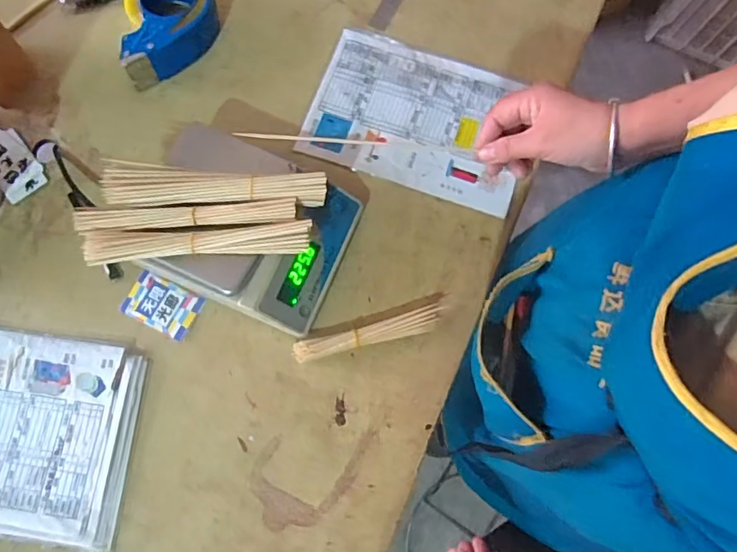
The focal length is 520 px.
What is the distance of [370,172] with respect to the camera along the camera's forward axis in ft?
2.300

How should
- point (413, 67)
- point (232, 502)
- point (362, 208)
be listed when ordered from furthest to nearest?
point (413, 67) → point (362, 208) → point (232, 502)

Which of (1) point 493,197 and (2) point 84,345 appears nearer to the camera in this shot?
(2) point 84,345

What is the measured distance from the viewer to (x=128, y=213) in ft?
1.855

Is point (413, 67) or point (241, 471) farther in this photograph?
point (413, 67)

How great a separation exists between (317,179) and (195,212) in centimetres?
14.3

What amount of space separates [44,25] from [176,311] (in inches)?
18.88

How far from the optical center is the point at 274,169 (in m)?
0.624

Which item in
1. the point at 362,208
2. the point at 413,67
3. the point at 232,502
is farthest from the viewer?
the point at 413,67

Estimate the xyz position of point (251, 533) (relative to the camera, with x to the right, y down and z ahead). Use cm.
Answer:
(-13.1, 28.9, 57.5)

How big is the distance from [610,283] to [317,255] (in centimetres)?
33.2

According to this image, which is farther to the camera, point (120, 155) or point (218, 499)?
point (120, 155)

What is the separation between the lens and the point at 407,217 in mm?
697

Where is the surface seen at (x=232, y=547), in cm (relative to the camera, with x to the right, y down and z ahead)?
(-15.1, 30.1, 56.6)

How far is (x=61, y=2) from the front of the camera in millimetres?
735

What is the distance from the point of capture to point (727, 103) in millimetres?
254

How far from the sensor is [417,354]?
2.104 feet

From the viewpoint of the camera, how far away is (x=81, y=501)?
55.9cm

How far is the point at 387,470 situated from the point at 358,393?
0.093 metres

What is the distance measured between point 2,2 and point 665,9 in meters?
1.771

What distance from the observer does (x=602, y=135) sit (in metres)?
0.459

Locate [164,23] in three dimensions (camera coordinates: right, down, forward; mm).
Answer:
(-275, -340, 680)

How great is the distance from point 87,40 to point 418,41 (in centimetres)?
47.7
